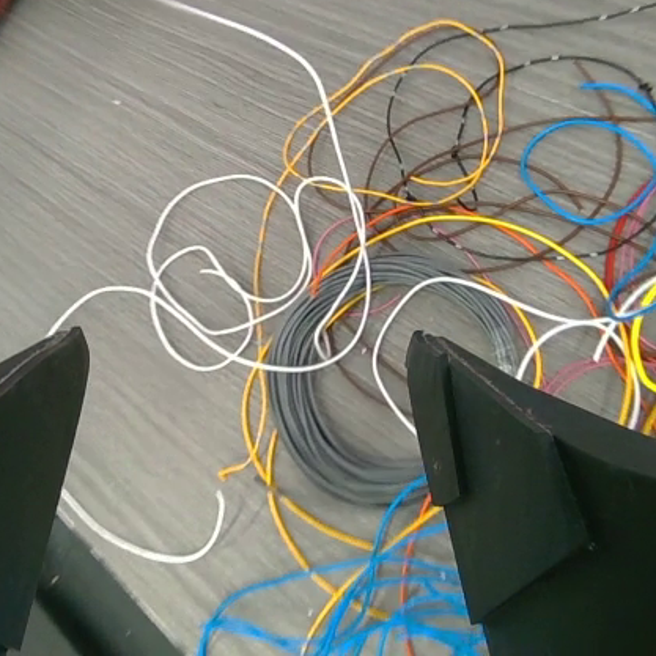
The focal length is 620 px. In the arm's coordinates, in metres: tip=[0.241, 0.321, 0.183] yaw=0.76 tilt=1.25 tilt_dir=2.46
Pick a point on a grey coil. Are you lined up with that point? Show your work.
Grey coil: pixel (362, 479)
Spot straight below the gripper: (378, 426)
Gap right in the picture ≈ -0.009 m
Gap up in the picture ≈ -0.024 m
Picture right, in the arm's axes = (cos(yaw), sin(yaw)) = (cos(0.76), sin(0.76)) = (0.725, 0.689)
Picture up, in the arm's axes = (-sin(yaw), cos(yaw)) = (-0.689, 0.725)
Move = gap right × picture right + gap up × picture up = -0.009 × (0.725, 0.689) + (-0.024) × (-0.689, 0.725) = (0.010, -0.024) m
Target = tip + move = (0.241, 0.321) + (0.010, -0.024) = (0.251, 0.297) m
Length of the move = √(0.010² + (-0.024)²) = 0.026 m
Lined up (within 0.02 m)? 0.026 ≥ 0.02, so no
